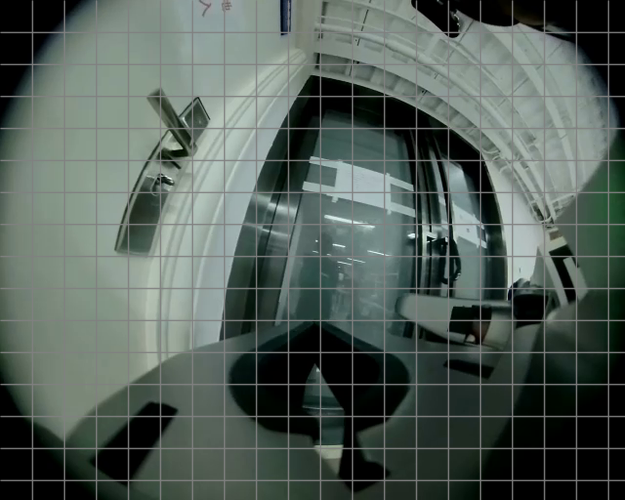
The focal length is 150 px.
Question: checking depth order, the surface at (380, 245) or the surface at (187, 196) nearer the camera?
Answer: The surface at (187, 196) sits closer.

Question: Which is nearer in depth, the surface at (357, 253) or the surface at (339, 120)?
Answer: That would be the surface at (357, 253).

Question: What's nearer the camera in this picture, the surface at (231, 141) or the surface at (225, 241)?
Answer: The surface at (231, 141) is nearer.

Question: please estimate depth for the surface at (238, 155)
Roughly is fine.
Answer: I'd estimate 35 centimeters.

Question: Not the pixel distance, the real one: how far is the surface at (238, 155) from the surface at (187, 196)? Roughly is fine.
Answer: ~19 centimeters

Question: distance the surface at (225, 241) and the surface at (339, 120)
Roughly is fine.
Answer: Around 108 centimeters, point to point.

